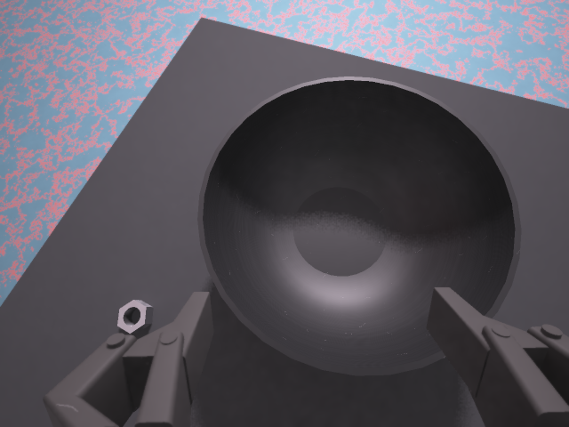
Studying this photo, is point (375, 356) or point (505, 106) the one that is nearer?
point (375, 356)

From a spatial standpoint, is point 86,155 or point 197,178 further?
point 86,155

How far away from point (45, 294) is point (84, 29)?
1.55 m

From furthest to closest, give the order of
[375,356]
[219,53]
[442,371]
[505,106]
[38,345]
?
[219,53] → [505,106] → [38,345] → [442,371] → [375,356]

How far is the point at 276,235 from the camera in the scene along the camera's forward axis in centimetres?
21.3

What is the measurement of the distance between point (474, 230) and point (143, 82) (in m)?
1.30

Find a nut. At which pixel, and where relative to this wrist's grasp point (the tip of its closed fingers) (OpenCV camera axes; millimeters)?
(128, 313), offset (-125, 33, 91)

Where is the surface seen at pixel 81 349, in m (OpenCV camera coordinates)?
(-0.144, 0.096, 0.202)

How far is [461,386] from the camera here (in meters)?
0.18

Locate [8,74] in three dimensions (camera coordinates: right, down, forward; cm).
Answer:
(-117.3, -59.1, 121.1)

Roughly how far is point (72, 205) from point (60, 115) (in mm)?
1180

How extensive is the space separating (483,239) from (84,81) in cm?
148.1

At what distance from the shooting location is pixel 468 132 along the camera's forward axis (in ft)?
0.55

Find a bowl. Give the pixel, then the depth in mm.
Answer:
(356, 222), 215 mm

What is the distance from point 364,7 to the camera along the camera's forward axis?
3.945 feet

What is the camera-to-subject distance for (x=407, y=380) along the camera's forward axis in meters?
0.18

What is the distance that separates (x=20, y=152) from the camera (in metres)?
1.07

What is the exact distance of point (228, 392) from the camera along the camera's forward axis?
186 millimetres

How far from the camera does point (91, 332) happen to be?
0.672 feet
